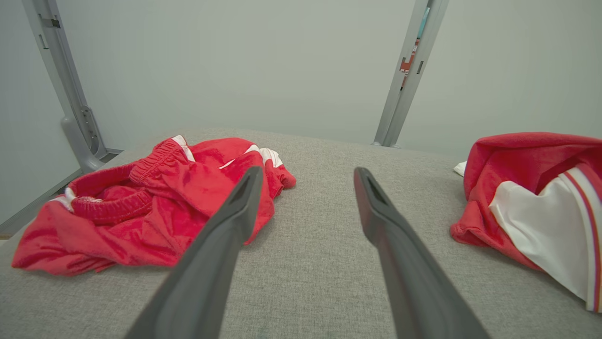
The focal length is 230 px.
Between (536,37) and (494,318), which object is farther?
(536,37)

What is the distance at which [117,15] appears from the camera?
592 millimetres

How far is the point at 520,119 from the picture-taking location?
680mm

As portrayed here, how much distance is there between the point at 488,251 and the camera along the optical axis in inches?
9.20

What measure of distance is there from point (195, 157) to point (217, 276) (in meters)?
0.252

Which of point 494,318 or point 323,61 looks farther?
point 323,61

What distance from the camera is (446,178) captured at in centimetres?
35.0

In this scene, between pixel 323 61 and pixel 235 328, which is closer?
pixel 235 328

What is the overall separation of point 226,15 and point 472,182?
65.0cm

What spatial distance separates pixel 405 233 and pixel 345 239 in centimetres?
16.9

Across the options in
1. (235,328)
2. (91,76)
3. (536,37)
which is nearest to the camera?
(235,328)

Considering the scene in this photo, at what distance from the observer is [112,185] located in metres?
0.247

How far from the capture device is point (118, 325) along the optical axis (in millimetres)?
152

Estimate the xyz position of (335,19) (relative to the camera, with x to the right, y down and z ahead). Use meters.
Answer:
(0.087, -0.364, 0.577)

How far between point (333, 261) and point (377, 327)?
5.9 centimetres

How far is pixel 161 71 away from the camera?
665 millimetres

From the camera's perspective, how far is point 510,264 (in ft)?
0.731

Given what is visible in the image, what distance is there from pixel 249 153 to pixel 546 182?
0.321m

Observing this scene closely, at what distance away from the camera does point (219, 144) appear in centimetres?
30.4

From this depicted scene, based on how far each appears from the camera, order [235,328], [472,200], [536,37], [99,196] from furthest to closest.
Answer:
[536,37] → [472,200] → [99,196] → [235,328]

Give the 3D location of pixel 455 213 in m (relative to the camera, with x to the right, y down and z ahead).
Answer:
(0.191, 0.063, 0.279)

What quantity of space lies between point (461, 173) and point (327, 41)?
0.455m

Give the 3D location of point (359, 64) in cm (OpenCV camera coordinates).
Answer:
(16.1, -27.1, 62.9)
